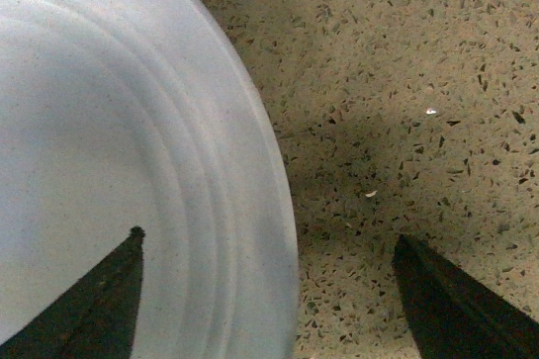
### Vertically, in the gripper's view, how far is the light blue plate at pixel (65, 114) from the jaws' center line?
Up by 22 millimeters.

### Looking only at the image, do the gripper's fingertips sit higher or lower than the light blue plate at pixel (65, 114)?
Lower.

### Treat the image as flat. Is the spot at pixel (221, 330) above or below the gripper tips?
Below.

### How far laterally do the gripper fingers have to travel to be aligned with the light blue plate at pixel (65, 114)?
Left by 59 millimeters.

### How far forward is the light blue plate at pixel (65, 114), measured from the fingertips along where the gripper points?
34 millimeters.

